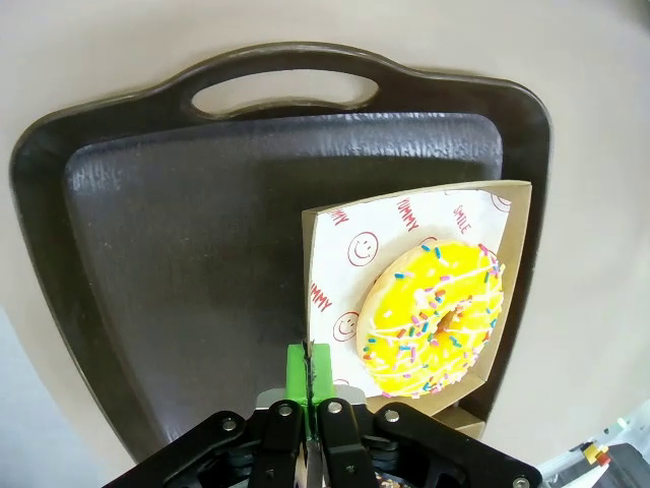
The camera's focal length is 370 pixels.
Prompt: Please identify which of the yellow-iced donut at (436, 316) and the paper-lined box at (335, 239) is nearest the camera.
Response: paper-lined box

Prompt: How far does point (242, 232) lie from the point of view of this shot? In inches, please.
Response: 7.6

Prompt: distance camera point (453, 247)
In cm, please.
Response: 17.0

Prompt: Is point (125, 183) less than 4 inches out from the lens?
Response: No

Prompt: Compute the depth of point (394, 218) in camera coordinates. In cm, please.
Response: 16.2

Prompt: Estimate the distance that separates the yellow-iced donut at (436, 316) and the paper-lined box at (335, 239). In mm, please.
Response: 70

